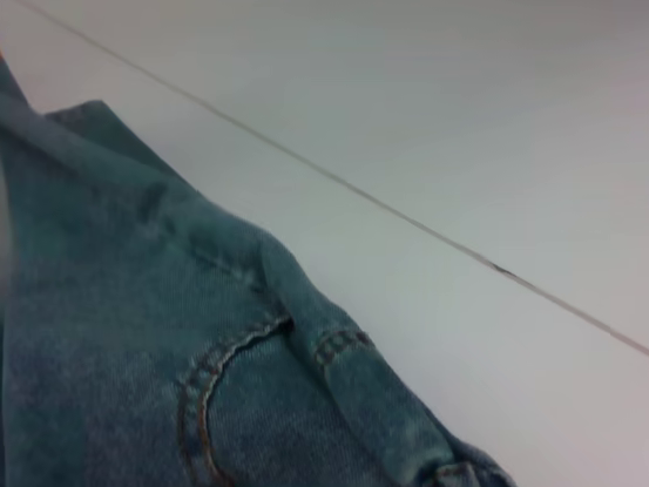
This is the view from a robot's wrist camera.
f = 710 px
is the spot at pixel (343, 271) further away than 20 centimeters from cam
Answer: yep
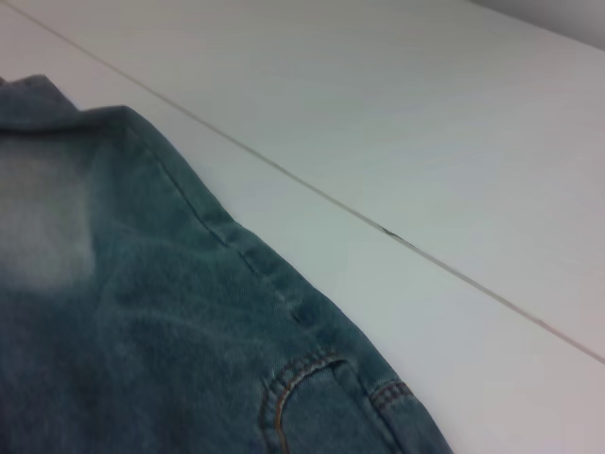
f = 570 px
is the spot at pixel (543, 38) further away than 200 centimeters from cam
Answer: nope
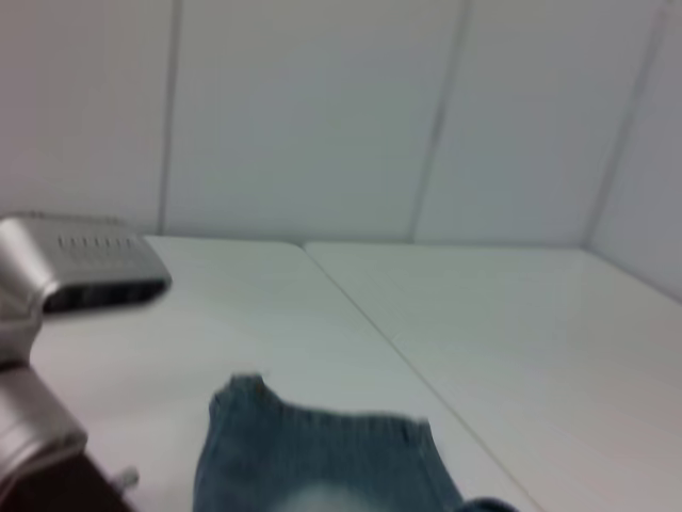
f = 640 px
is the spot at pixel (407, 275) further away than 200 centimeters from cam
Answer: nope
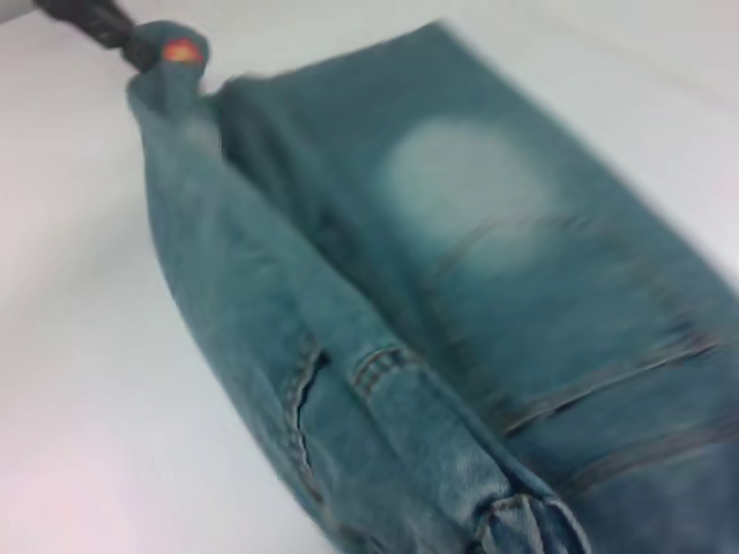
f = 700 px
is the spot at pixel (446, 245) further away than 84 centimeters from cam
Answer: nope
